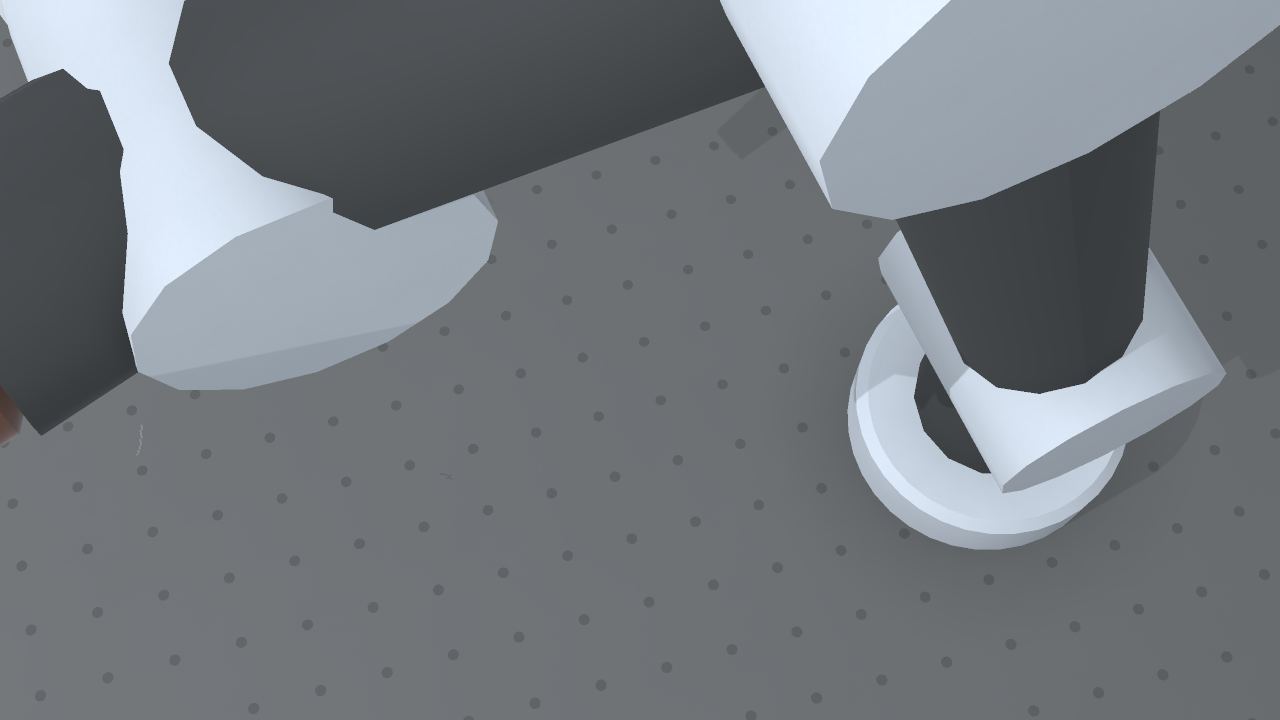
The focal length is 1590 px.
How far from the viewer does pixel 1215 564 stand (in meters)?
0.604

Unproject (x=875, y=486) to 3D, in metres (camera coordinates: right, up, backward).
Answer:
(0.089, -0.048, -0.603)

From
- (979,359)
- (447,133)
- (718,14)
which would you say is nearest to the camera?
(718,14)

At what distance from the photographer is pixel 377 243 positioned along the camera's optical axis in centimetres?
31.2

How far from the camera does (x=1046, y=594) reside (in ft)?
1.971

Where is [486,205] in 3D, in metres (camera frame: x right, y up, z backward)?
(-0.031, 0.031, -0.322)

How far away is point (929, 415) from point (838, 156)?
0.396 m

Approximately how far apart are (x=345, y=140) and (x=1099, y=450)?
328 millimetres

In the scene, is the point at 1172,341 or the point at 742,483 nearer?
the point at 1172,341

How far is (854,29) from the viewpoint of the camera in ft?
0.558

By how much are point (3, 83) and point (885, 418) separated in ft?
1.297

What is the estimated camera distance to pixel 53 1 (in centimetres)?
30.9

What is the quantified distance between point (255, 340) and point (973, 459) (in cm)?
31.6

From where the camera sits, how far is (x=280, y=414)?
0.626m

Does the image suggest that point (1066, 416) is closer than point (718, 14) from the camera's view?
No

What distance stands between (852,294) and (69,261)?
39.5 cm

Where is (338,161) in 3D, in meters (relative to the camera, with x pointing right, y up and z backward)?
(-0.052, 0.034, -0.276)

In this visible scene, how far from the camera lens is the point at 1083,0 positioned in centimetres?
17.6

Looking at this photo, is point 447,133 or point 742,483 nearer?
point 447,133

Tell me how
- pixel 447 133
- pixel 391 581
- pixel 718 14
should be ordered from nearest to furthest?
pixel 718 14 → pixel 447 133 → pixel 391 581

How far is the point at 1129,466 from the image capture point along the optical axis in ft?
2.022

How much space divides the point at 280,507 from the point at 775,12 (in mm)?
468

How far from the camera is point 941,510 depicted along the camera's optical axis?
1.893ft
